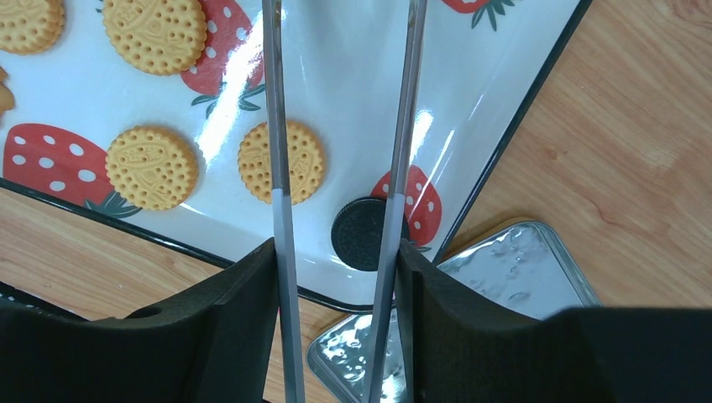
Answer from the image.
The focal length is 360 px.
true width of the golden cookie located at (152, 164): 4.9 centimeters
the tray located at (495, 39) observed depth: 18.7 centimeters
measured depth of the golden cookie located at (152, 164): 19.7 centimeters
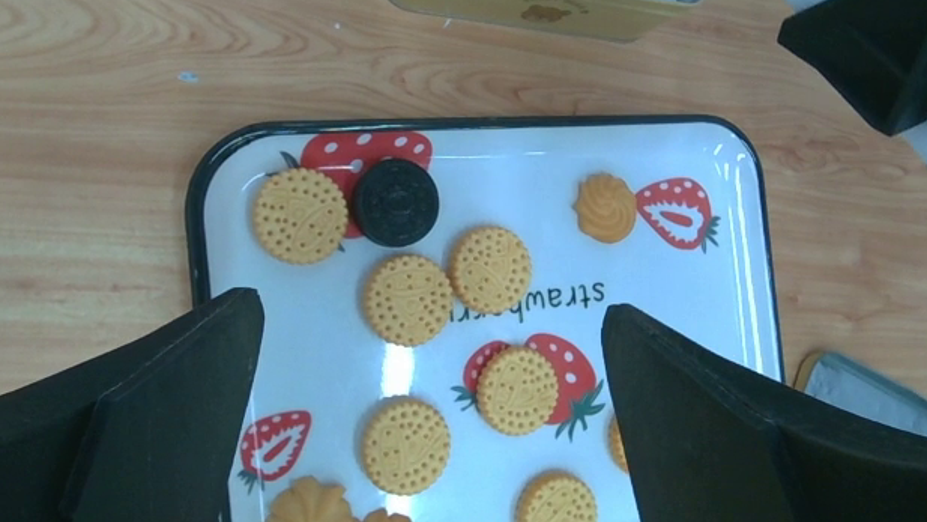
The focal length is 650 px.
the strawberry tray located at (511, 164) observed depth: 37.4 centimeters
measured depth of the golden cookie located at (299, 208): 32.2 centimeters
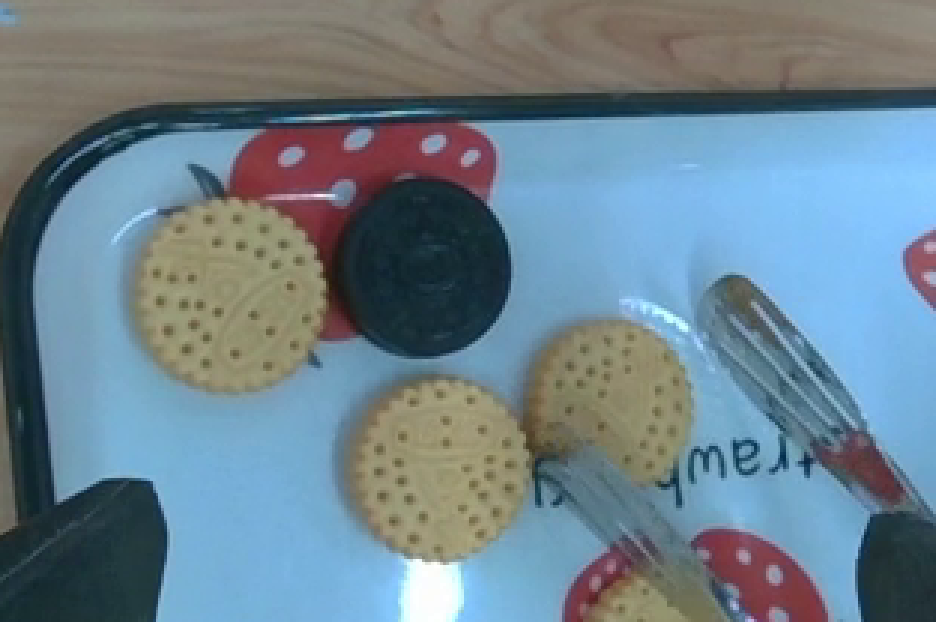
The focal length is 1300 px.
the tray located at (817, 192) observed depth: 38.7 centimeters
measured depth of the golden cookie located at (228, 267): 31.5 centimeters
